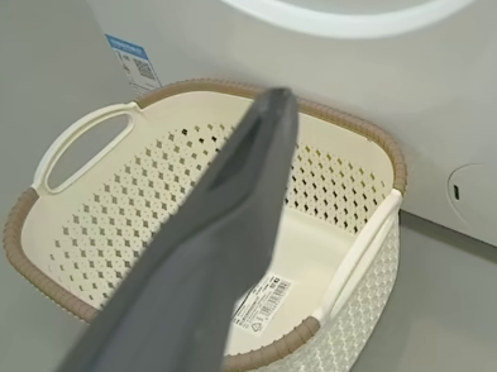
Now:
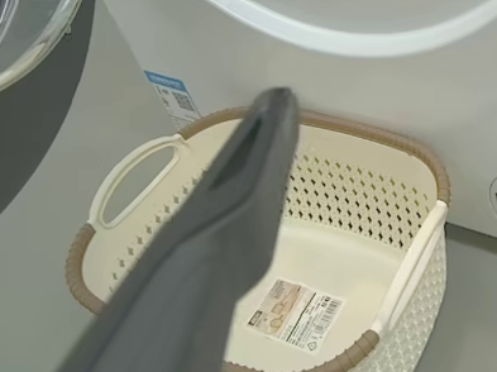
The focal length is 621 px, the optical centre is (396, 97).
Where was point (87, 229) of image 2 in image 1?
[30, 194]
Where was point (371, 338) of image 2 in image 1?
[311, 324]
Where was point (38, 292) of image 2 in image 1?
out of view
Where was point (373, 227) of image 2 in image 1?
[328, 209]
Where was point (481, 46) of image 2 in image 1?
[449, 34]
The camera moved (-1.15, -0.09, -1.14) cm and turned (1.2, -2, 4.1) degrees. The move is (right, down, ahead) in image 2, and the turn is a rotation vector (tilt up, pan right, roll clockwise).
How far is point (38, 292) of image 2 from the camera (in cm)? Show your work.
In image 1: out of view, so can't triangulate
Estimated depth ≈ 66.4 cm
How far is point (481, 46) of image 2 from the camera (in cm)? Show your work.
In image 1: (449, 34)
Lens distortion: small
Without the rotation = (449, 34) rotated by (-1.2, 2, -4.1) degrees = (467, 43)
Parallax in x = 467 − 481 = -14 px
Pixels from centre = 467 − 396 = 71 px
Depth = (focal length × move right − pixels from centre × move ahead) / parallax = (621 × (-1.15) − 71 × (-1.14)) / (-14) = (-714.15 − (-80.94)) / (-14) = -633.21 / (-14) = 45.2 cm
